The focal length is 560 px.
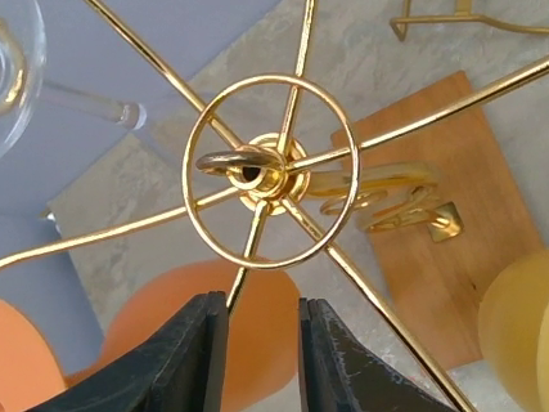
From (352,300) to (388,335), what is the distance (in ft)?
0.14

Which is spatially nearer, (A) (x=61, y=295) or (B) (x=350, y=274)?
(B) (x=350, y=274)

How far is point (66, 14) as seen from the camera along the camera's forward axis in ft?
1.45

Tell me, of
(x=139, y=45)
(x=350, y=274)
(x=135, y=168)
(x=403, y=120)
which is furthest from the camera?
(x=135, y=168)

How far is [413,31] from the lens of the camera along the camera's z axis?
18.76 inches

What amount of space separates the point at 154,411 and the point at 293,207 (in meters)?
0.10

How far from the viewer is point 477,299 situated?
415 mm

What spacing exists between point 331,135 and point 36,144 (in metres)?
0.29

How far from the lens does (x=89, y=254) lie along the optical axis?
61.1cm

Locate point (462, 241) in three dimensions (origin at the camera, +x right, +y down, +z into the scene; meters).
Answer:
(0.145, 0.027, 0.424)

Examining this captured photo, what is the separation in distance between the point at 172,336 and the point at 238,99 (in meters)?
0.46

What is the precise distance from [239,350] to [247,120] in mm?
318

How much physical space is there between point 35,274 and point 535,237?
0.50 metres

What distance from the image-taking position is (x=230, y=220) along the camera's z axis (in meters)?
0.54

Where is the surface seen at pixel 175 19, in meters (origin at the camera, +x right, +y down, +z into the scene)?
(-0.088, -0.166, 0.499)

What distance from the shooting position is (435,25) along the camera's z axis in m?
0.47

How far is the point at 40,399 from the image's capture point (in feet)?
0.55

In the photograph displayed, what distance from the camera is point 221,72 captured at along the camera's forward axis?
0.56m

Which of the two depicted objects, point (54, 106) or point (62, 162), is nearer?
point (54, 106)

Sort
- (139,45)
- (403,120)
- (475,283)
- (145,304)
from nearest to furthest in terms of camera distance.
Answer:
(139,45)
(145,304)
(475,283)
(403,120)

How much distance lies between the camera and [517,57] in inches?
17.23

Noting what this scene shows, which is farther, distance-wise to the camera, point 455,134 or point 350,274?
point 455,134

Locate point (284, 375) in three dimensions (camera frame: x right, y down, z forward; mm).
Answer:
(6, 89, 291)
